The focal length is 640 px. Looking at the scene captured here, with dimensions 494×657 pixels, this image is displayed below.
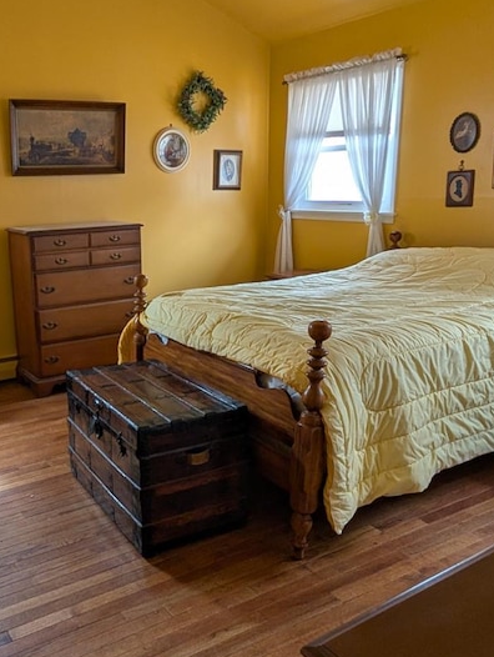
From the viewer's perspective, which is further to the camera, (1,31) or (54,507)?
(1,31)

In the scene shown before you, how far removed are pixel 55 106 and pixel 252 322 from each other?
268cm

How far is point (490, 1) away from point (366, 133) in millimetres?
1149

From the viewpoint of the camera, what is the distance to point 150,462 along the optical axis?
2472 mm

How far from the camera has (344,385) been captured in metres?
2.49

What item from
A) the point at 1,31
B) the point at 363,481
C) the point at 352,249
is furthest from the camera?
the point at 352,249

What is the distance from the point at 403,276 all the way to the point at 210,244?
7.05ft

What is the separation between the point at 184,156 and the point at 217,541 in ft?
11.8

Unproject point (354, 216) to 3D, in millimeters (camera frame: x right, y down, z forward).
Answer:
(847, -880, 5146)

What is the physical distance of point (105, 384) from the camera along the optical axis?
2.97 meters

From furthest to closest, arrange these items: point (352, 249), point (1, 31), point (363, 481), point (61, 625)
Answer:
point (352, 249) > point (1, 31) > point (363, 481) > point (61, 625)

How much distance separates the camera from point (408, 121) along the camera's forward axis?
15.3 feet

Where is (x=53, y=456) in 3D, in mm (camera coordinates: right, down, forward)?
(-1071, 706, 3462)

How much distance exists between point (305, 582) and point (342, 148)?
3760mm

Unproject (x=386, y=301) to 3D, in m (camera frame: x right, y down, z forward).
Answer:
(0.74, -0.14, 3.47)

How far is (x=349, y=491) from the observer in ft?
8.29

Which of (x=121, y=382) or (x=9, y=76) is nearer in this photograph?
(x=121, y=382)

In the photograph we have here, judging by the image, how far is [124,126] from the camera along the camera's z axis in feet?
16.2

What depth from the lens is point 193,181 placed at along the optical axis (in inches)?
216

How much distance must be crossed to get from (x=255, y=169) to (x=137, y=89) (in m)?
1.34

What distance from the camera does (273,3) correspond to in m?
5.01

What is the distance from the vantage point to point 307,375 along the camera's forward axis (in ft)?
7.92
